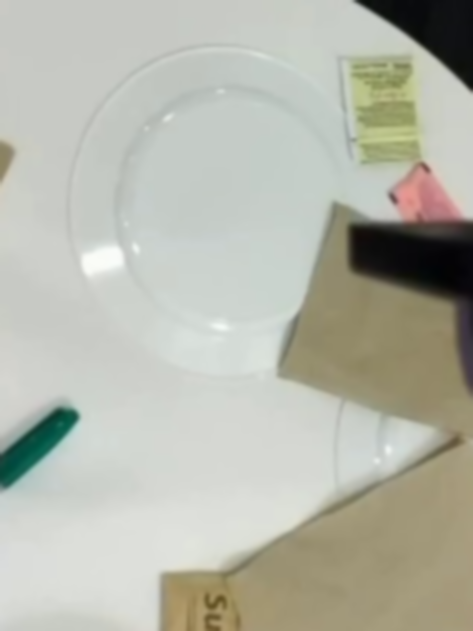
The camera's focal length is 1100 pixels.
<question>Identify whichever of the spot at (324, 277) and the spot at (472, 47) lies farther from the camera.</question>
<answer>The spot at (472, 47).</answer>
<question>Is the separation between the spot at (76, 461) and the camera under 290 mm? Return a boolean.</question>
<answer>False</answer>
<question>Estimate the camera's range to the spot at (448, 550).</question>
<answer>678 mm.</answer>
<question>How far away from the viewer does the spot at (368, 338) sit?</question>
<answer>661 mm.</answer>
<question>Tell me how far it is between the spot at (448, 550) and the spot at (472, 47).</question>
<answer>1134 mm.</answer>
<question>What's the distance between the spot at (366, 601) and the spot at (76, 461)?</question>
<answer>190 mm.</answer>
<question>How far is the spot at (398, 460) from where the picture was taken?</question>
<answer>672 mm.</answer>
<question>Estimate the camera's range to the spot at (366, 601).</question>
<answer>662 mm.</answer>
